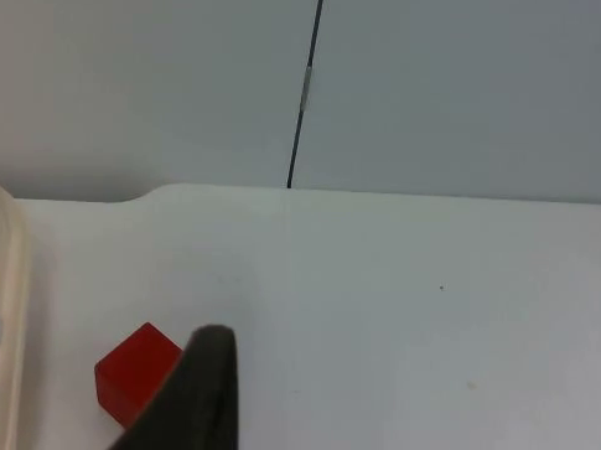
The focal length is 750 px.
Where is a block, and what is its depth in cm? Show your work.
Position in the image: (136, 368)
Edges: (103, 408), (161, 333)
Apparent span = √((161 - 103)² + (408 - 333)²) = 95 px
Actual span ≈ 6.5 cm
Distance = focal length · actual span / apparent span = 750 · 6.5 / 95 = 51.3 cm
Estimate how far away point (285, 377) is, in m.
0.567
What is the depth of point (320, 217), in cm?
69.2
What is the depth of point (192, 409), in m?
0.087
